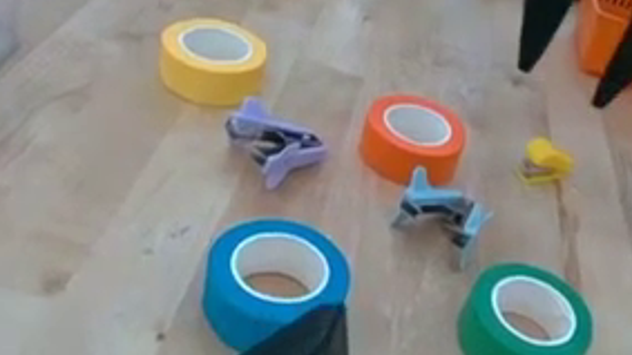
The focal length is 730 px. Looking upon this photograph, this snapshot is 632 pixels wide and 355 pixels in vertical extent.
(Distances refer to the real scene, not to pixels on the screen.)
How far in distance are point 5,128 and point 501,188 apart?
0.28 m

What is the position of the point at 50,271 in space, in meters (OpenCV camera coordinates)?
(-0.111, 0.041, 0.334)

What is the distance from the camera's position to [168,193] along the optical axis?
388mm

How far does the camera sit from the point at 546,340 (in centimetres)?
32.4

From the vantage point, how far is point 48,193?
1.220ft

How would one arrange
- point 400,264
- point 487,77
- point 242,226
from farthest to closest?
point 487,77, point 400,264, point 242,226

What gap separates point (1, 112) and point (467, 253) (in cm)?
25.5

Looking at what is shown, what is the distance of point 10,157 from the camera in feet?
1.27

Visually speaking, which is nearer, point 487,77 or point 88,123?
point 88,123

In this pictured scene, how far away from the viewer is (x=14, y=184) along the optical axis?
372 mm

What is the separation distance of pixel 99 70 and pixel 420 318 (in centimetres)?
24.6

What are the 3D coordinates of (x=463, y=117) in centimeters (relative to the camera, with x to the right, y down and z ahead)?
(10.5, -4.3, 50.3)

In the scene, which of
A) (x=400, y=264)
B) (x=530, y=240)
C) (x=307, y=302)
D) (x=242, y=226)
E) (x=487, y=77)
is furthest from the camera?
(x=487, y=77)

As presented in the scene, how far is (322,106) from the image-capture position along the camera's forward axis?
0.48 metres

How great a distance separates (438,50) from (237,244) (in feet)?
1.01

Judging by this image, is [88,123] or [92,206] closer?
[92,206]

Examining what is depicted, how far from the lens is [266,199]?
15.61 inches

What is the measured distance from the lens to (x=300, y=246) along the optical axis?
0.34 meters

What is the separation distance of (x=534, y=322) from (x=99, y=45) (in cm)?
31.6

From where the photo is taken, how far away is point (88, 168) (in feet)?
1.28

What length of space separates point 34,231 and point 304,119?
17.3cm

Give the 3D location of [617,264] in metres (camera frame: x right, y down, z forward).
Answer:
(0.180, 0.052, 0.407)
